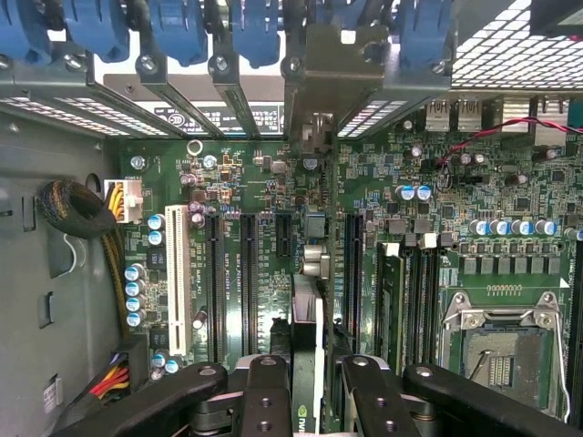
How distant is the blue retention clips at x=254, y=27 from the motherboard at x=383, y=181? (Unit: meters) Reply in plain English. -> Straight-line distance, the motherboard at x=383, y=181 to the blue retention clips at x=254, y=27: 0.143 m.
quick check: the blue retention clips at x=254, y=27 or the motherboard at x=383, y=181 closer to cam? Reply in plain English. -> Of the blue retention clips at x=254, y=27 and the motherboard at x=383, y=181, nearest the camera position is the blue retention clips.
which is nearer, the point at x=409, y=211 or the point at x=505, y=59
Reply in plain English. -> Out of the point at x=409, y=211 and the point at x=505, y=59, closest to the camera is the point at x=505, y=59.
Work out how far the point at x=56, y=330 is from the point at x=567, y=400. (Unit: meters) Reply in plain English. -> The real-world distance between the point at x=56, y=330 and the point at x=567, y=400 is approximately 0.295 m.
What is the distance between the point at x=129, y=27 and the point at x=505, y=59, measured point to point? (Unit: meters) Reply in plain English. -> The direct distance between the point at x=129, y=27 and the point at x=505, y=59 works out to 0.131 m.
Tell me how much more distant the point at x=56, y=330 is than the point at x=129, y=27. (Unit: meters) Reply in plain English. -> Behind the point at x=129, y=27, at a greater camera distance, sits the point at x=56, y=330, by 0.068 m.
